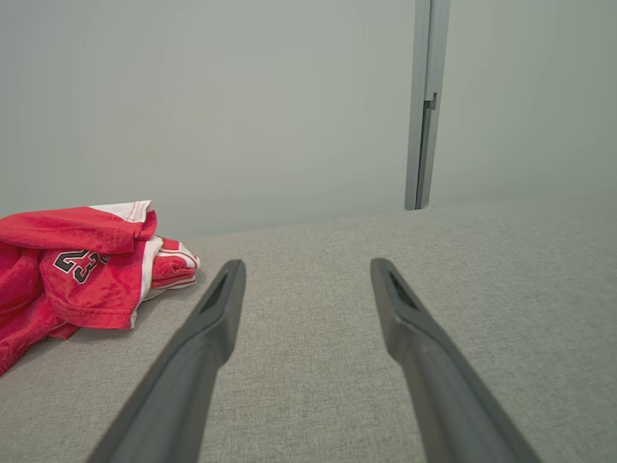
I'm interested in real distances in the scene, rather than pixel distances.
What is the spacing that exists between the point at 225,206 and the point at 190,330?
68.8cm

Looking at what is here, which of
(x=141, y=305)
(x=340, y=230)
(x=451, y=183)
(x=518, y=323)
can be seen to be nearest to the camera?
(x=518, y=323)

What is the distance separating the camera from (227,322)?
8.2 cm

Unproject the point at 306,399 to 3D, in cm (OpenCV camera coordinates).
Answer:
(-0.2, 11.0, 21.0)

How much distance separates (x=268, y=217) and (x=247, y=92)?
10.98 inches

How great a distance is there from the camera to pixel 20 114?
610 millimetres

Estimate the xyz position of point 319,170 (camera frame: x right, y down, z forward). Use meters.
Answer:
(0.025, -0.137, 0.716)

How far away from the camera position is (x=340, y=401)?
20.6 cm

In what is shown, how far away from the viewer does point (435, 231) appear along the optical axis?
396 millimetres

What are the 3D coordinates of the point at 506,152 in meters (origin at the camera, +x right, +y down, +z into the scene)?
(0.463, -0.186, 0.727)

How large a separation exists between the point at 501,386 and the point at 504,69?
684 millimetres

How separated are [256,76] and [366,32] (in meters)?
0.228

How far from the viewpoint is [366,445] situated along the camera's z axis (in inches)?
7.21

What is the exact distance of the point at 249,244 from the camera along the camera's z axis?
0.425 metres

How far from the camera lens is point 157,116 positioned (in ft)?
2.080

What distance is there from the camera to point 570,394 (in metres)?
0.193

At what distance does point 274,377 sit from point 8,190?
802 millimetres

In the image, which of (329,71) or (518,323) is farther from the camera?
(329,71)

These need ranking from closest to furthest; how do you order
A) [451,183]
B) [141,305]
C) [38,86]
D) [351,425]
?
[351,425]
[141,305]
[38,86]
[451,183]

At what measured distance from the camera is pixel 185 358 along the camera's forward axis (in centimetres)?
6.9

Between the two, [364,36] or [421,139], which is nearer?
[364,36]

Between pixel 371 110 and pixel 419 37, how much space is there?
164 mm

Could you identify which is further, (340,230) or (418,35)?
(418,35)
